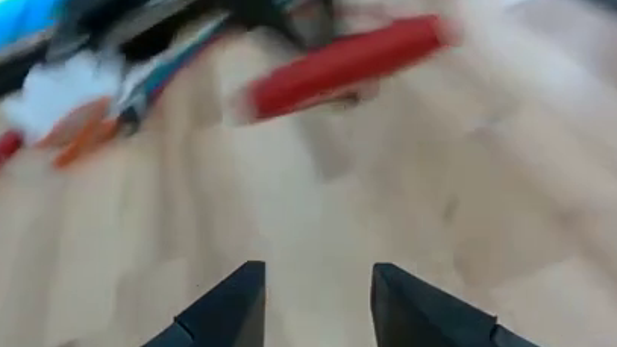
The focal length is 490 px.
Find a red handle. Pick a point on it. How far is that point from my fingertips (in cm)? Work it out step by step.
Where the fingertips would meet: at (321, 285), depth ≈ 11.0 cm
Red handle: at (367, 56), depth ≈ 16.7 cm
Forward = object depth − fingertip depth = 16.7 − 11.0 = 5.7 cm
Right of the fingertips ≈ 2.1 cm
Down from the fingertips ≈ -6.8 cm
Total distance = √(forward² + right² + down²) = √(5.7² + 2.1² + (-6.8)²) = 9.1 cm
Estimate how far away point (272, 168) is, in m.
0.322
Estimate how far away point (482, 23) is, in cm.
37.0
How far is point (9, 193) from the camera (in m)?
0.400
